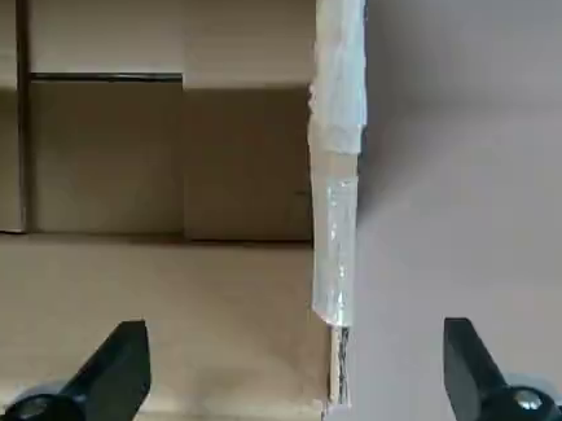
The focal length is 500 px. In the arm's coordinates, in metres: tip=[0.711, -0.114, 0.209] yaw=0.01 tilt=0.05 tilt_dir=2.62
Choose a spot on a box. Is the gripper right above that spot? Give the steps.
Box: at (112, 60)
Spot straight below the gripper: (328, 200)
Error right in the image: about -0.149 m
Error up in the image: about 0.098 m
Image right, in the arm's axes = (cos(yaw), sin(yaw)) = (cos(0.01), sin(0.01)) = (1.000, 0.010)
Image up, in the arm's axes = (-sin(yaw), cos(yaw)) = (-0.010, 1.000)
Move = error right * image right + error up * image up = -0.149 * (1.000, 0.010) + 0.098 * (-0.010, 1.000) = (-0.150, 0.097) m
Goal = tip + move = (0.711, -0.114) + (-0.150, 0.097) = (0.561, -0.017) m
Length of the move = sqrt((-0.150)^2 + 0.097^2) = 0.179 m
Lined up (within 0.02 m)? 0.179 >= 0.02, so no
